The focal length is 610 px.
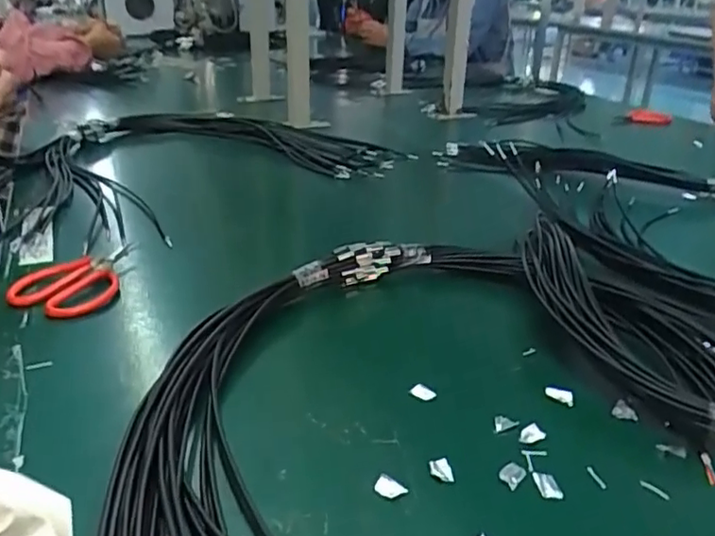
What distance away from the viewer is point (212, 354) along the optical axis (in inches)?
16.22

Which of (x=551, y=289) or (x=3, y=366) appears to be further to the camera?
(x=551, y=289)

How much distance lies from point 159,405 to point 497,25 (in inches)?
84.36

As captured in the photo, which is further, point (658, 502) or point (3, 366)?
point (3, 366)

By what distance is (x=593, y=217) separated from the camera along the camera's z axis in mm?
729

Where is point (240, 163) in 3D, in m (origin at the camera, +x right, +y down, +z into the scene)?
(-0.193, -0.172, 1.002)

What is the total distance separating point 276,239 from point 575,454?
85.0 cm

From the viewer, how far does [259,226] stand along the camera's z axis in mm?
1129

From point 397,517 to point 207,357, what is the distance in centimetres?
17.1

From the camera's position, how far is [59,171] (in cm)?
80.7

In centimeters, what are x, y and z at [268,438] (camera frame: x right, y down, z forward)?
(-5.2, 10.0, 35.8)

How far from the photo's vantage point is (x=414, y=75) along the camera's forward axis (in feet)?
5.79

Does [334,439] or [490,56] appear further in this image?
[490,56]

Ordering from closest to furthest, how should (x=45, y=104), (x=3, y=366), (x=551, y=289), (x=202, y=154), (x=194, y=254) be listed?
(x=3, y=366) → (x=551, y=289) → (x=202, y=154) → (x=194, y=254) → (x=45, y=104)

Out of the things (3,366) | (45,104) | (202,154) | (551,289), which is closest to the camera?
(3,366)

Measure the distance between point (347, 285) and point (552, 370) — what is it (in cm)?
18.6

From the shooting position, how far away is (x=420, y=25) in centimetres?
236.7

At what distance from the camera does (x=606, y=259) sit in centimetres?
60.2

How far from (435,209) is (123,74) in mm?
1214

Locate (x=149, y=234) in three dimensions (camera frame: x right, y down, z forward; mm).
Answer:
(-450, -73, 1319)

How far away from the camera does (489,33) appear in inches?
86.59

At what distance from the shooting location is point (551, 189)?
2.617ft

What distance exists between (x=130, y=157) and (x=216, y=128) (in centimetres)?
17.5
